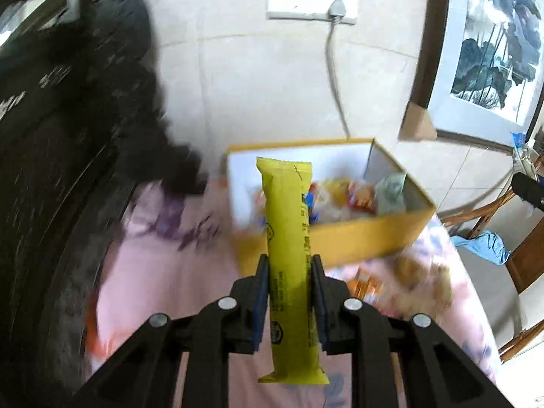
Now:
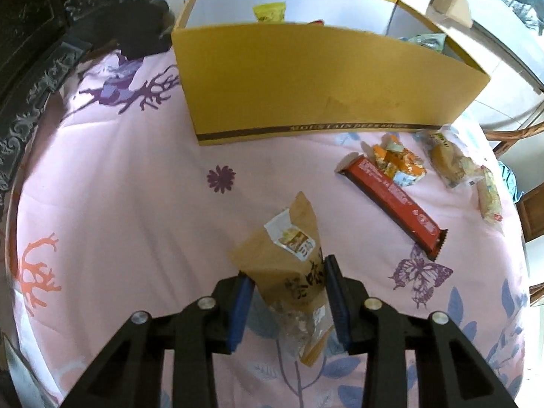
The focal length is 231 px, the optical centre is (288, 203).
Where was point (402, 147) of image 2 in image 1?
[368, 276]
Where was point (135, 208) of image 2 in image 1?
hidden
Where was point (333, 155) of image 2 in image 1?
hidden
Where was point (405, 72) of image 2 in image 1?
[367, 233]
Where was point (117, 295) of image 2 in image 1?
hidden
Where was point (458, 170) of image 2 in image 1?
[414, 279]
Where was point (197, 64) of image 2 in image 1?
[247, 250]
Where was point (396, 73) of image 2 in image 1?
[361, 235]
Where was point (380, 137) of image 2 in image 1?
[356, 269]
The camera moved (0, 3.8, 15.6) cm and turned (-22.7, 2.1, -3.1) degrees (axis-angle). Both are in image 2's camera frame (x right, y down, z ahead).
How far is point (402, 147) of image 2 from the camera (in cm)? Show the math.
Same point in image 1: (368, 276)
Lens distortion: too large to triangulate
Depth ≈ 21.4 cm
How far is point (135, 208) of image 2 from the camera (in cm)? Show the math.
Same point in image 1: hidden, so can't triangulate
Depth ≈ 17.5 cm
